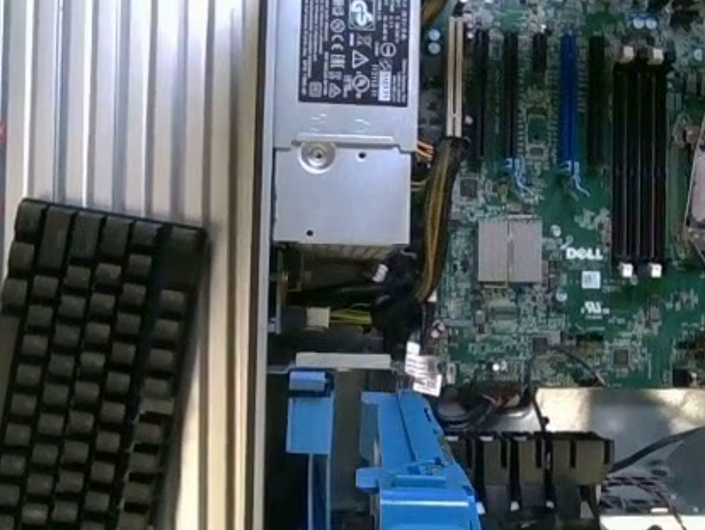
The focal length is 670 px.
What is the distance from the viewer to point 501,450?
39.0 cm

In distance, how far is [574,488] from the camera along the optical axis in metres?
0.38

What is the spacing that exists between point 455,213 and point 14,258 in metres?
0.29

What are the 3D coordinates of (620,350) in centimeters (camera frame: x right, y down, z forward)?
(18.7, 5.9, 46.1)

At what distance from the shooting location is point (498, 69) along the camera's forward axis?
0.47 m

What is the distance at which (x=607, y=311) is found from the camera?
0.46m

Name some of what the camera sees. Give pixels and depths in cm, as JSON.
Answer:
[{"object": "green motherboard", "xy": [624, 184], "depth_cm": 46.5}, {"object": "slatted metal table", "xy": [131, 31], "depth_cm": 47.8}, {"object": "black keyboard", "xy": [63, 426], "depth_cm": 43.0}, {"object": "blue rail", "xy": [419, 517], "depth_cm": 11.0}, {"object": "silver power supply", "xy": [351, 50], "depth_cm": 31.2}]

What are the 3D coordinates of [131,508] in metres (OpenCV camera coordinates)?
(-0.142, 0.157, 0.429)

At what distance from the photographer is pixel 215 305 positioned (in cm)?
46.6

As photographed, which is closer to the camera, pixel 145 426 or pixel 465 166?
pixel 145 426

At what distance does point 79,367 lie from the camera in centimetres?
43.5

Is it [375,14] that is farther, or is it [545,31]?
[545,31]

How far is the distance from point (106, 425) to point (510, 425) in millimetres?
268

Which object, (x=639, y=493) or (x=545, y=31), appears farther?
(x=545, y=31)

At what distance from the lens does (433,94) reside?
462 millimetres

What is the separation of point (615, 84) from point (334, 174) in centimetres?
26.5

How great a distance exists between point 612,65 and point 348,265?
24.9 cm

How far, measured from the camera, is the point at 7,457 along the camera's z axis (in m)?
0.43
